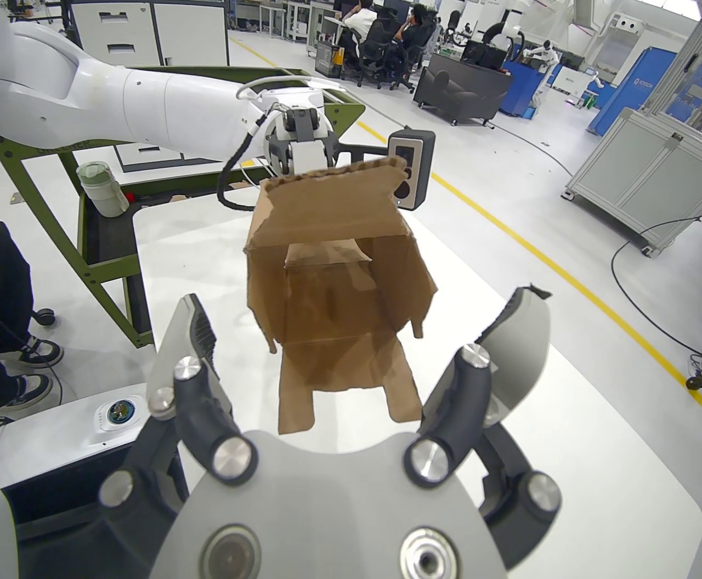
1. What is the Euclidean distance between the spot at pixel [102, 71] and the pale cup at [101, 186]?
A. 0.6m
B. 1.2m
A.
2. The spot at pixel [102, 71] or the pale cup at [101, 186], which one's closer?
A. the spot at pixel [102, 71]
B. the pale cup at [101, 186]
A.
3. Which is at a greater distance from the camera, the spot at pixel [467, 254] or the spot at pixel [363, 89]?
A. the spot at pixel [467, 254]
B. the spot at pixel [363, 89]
B.
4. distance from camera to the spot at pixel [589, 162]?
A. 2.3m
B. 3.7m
A.
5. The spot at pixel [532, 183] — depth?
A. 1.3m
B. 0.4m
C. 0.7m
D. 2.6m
D.
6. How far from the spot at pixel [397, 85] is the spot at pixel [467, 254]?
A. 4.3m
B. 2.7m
A.
